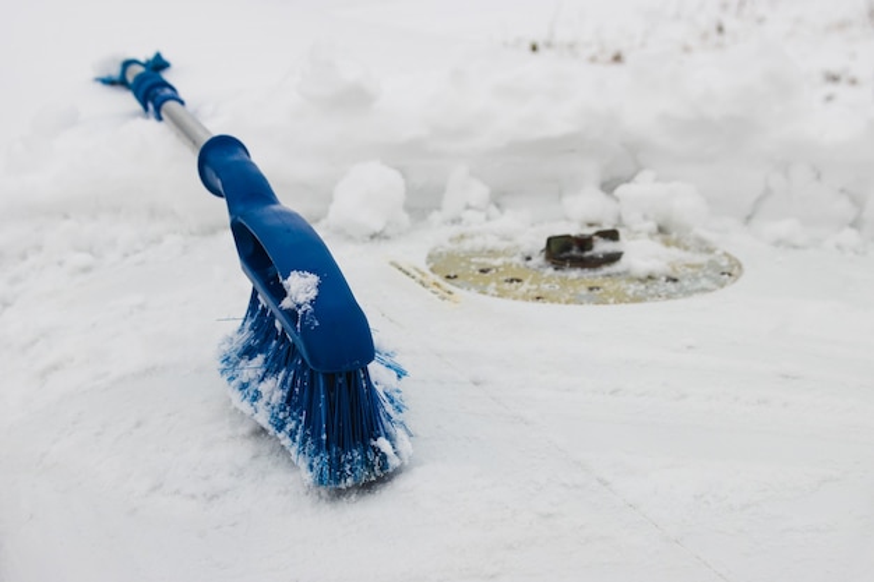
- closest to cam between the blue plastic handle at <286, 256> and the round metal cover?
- The blue plastic handle
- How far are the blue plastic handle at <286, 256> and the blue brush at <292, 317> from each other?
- 4.3 centimetres
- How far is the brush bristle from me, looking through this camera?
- 83.4 centimetres
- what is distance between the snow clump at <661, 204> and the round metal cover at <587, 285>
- 18.8 centimetres
